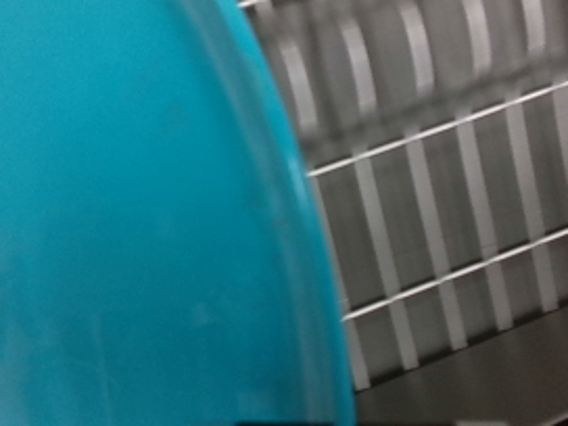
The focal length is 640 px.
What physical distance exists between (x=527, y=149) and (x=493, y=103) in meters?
0.036

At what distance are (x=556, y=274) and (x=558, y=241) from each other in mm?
20

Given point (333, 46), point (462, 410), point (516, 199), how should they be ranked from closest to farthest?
point (462, 410) < point (333, 46) < point (516, 199)

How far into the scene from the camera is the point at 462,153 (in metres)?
0.368

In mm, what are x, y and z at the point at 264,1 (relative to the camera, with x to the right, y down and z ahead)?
(-10, -110, 330)

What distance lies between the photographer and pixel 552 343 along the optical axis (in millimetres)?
355

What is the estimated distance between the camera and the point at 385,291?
1.213 ft

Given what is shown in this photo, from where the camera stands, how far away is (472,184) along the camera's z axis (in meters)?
0.372

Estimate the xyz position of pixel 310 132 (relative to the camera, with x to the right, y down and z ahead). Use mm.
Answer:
(14, -44, 347)

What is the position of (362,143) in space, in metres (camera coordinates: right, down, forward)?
(0.043, -0.039, 0.353)

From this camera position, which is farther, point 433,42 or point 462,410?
point 433,42

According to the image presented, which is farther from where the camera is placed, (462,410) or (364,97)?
(364,97)

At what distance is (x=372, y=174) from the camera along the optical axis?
1.171 feet

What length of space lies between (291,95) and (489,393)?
0.184 meters

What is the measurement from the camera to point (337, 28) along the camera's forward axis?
34.2 cm

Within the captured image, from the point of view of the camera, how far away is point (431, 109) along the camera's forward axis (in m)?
0.360

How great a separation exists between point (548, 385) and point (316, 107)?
0.185 meters

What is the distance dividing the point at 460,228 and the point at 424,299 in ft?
0.153

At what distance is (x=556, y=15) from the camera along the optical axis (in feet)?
1.111

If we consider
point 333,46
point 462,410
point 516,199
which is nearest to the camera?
point 462,410

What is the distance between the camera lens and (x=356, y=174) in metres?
0.356

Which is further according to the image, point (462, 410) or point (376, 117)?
point (376, 117)

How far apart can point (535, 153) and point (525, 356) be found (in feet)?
0.385
